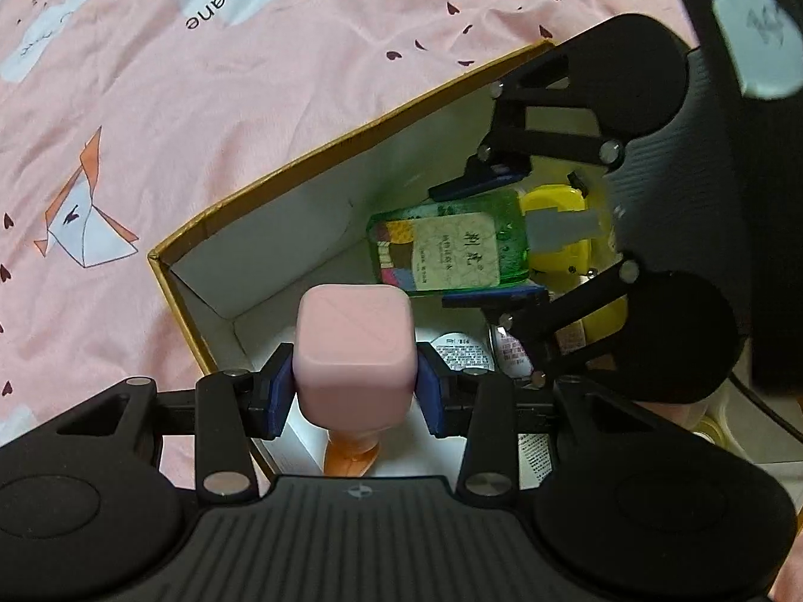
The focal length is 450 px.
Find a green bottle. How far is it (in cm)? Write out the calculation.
Location: (454, 244)
Edge pixels: (373, 260), (525, 232)
Span in pixels = √((525 - 373)² + (260 - 232)²) = 155 px
Real span ≈ 7.7 cm
Distance from the camera = focal length · real span / span in pixels = 450 · 7.7 / 155 = 22.4 cm
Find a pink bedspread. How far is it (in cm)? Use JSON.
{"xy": [242, 7], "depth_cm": 38.2}
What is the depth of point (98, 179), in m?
0.31
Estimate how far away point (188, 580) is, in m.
0.04
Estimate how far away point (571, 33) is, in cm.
30.4
